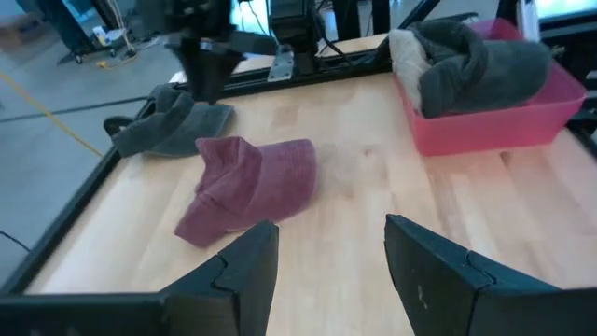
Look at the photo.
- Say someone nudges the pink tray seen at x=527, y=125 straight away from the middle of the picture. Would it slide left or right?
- right
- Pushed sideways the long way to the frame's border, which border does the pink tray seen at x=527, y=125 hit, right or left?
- left
